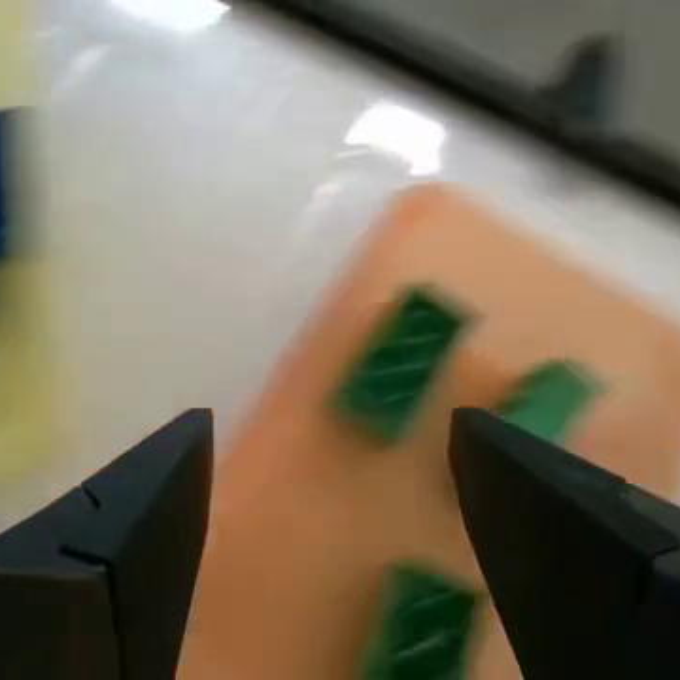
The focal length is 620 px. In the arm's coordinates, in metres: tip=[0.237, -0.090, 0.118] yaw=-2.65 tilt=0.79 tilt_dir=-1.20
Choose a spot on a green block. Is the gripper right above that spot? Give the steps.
Green block: pixel (416, 652)
Going straight down, the gripper lands at: (272, 532)
Gap right in the picture ≈ 0.046 m
Gap up in the picture ≈ -0.041 m
Picture right, in the arm's axes = (cos(yaw), sin(yaw)) = (cos(-2.65), sin(-2.65)) = (-0.882, -0.472)
Picture up, in the arm's axes = (-sin(yaw), cos(yaw)) = (0.472, -0.882)
Move = gap right * picture right + gap up * picture up = 0.046 * (-0.882, -0.472) + (-0.041) * (0.472, -0.882) = (-0.060, 0.014) m
Goal = tip + move = (0.237, -0.090) + (-0.060, 0.014) = (0.177, -0.076) m
Distance to move = sqrt((-0.060)^2 + 0.014^2) = 0.062 m
Lined up (within 0.02 m)? 0.062 >= 0.02, so no
